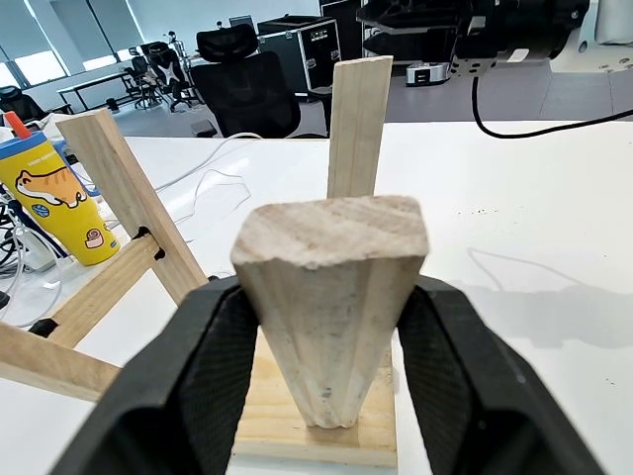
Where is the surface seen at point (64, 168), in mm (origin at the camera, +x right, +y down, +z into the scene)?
(-397, -139, 460)

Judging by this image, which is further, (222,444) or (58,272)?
(58,272)

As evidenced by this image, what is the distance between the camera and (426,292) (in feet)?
0.243

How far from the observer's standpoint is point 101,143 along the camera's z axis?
7.57 inches

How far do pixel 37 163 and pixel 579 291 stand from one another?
2.273 feet

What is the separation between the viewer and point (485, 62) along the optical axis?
0.718ft

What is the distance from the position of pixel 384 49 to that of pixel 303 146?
563 mm

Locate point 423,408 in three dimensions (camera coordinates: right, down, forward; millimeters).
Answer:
(24, 36, 72)

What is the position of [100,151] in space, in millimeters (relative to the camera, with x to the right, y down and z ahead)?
(-144, -70, 195)

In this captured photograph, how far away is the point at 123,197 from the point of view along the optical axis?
21.2cm

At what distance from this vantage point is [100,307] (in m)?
0.185

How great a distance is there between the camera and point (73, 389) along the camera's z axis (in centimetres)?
16.2

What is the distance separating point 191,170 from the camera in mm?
801

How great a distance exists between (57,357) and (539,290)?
38.9 cm

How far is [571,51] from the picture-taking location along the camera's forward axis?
206 mm

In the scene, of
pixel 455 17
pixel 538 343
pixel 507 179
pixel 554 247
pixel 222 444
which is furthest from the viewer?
pixel 507 179

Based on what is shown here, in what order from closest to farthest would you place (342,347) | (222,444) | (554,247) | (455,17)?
(222,444)
(342,347)
(455,17)
(554,247)

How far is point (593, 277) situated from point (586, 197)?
0.161 meters

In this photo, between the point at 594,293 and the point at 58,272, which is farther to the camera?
the point at 58,272

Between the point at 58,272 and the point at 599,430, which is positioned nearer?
the point at 599,430

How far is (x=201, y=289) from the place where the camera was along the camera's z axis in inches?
3.00

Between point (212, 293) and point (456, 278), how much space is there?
320mm

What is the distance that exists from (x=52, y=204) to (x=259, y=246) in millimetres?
554
